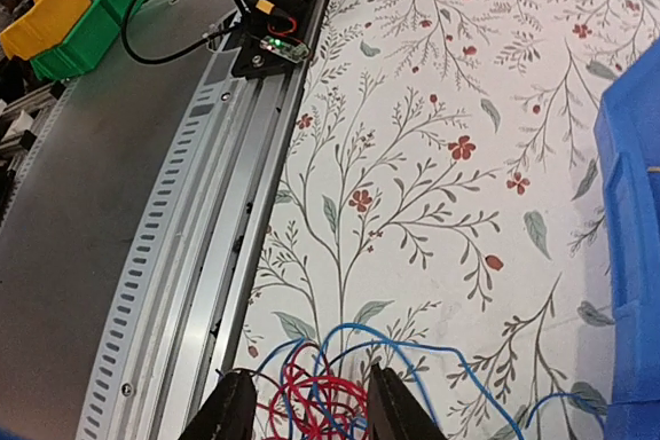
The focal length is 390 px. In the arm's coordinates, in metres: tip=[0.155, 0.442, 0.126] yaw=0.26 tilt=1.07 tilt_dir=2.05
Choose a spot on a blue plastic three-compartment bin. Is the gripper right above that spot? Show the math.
Blue plastic three-compartment bin: at (630, 131)
Spot straight below the gripper: (391, 397)
Offset right in the image: about 0.152 m
Offset up in the image: about 0.092 m
Image right, in the arm's axes = (cos(yaw), sin(yaw)) = (cos(0.26), sin(0.26)) = (0.966, 0.257)
Image up, in the arm's axes = (-sin(yaw), cos(yaw)) = (-0.257, 0.966)
Move = offset right * image right + offset up * image up = 0.152 * (0.966, 0.257) + 0.092 * (-0.257, 0.966) = (0.123, 0.128) m
Target = tip + move = (0.155, 0.442) + (0.123, 0.128) = (0.278, 0.570) m
Length of the move = sqrt(0.123^2 + 0.128^2) = 0.178 m
Lined up (within 0.02 m)? 0.178 >= 0.02, so no
